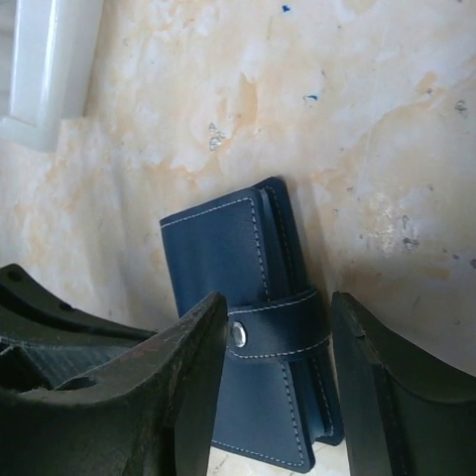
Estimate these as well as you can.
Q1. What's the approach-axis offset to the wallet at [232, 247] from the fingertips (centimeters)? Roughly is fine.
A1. Approx. 2 centimeters.

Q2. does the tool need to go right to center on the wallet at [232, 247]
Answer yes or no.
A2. No

